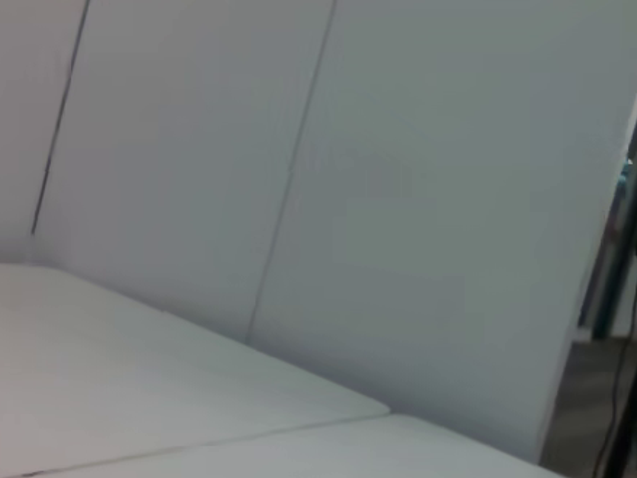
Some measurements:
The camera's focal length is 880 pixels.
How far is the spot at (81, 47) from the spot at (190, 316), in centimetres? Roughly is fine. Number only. 42
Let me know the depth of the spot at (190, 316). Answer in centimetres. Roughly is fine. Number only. 114
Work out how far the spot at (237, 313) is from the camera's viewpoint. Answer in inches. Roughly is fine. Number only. 44
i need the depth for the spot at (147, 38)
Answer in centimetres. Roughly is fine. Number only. 121
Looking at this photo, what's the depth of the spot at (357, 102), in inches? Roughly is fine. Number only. 42
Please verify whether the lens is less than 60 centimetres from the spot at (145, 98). No
